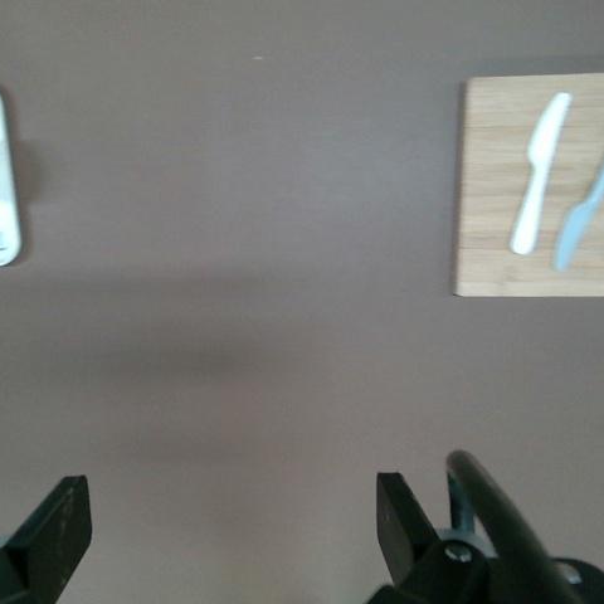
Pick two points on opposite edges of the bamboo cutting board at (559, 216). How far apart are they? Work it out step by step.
Physical span ≈ 24.0 cm
Opposite edges: (559, 76), (559, 295)
Span in the image = 295 - 76 = 219 px
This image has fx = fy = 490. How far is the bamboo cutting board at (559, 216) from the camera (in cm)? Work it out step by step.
Depth = focal length * physical span / span in the image = 490 * 24.0 / 219 = 53.7 cm
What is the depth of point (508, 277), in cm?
56.0
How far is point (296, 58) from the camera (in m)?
0.541
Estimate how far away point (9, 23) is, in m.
0.555
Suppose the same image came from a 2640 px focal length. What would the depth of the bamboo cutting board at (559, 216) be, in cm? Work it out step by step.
Depth = focal length * physical span / span in the image = 2640 * 24.0 / 219 = 289.3 cm
